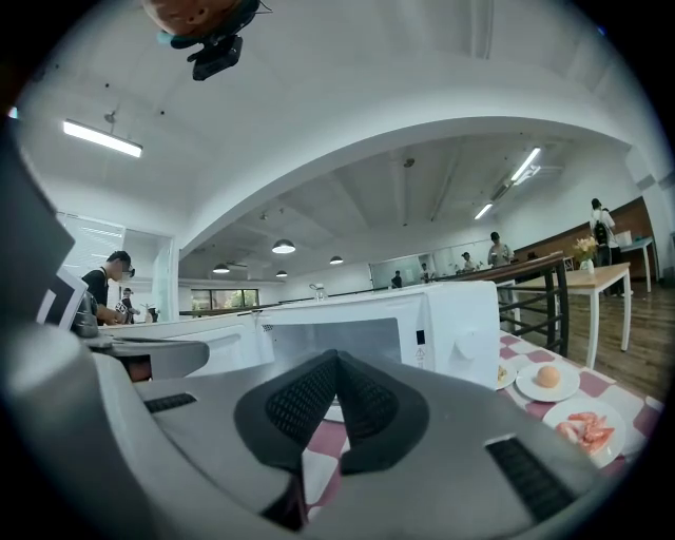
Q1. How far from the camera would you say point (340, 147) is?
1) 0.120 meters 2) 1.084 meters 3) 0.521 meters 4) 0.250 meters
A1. 2

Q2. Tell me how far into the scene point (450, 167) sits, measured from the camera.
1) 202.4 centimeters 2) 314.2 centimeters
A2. 1

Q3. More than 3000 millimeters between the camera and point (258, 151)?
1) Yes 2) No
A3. 2

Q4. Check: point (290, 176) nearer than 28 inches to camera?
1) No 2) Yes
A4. 1

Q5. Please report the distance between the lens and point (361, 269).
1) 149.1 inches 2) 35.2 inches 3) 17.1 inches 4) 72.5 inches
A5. 1

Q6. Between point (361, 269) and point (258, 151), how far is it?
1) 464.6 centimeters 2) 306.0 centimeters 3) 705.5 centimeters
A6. 2

